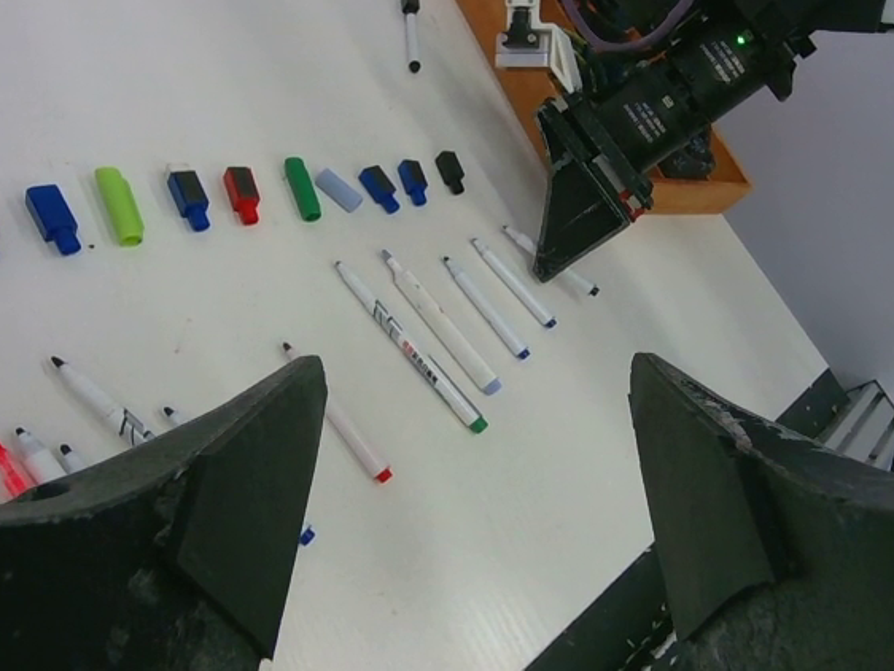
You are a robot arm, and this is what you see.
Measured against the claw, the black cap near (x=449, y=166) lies left.
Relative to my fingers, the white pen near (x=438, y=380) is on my left.
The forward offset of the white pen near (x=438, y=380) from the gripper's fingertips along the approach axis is 10.8 centimeters.
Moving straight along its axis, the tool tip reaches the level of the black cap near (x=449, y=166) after 28.5 centimeters.
